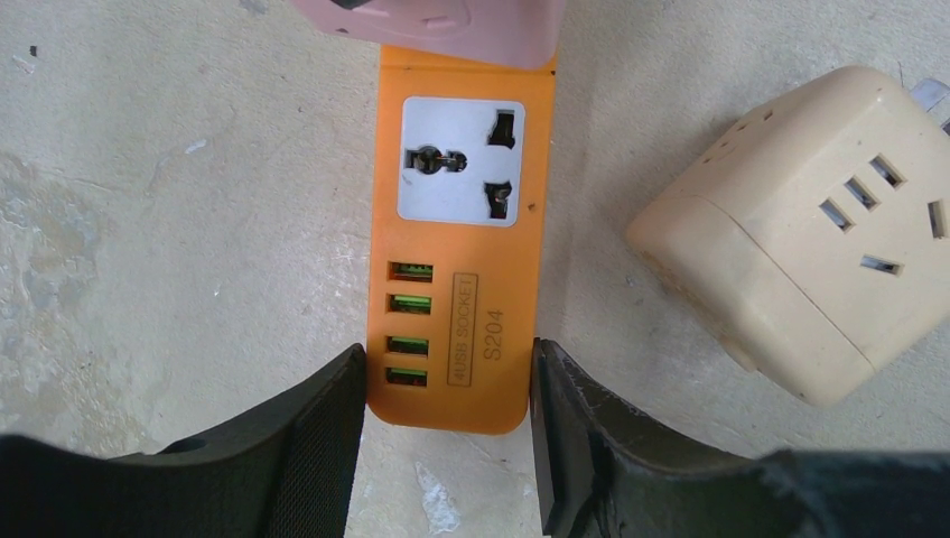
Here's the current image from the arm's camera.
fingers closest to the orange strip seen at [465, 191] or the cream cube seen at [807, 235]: orange strip
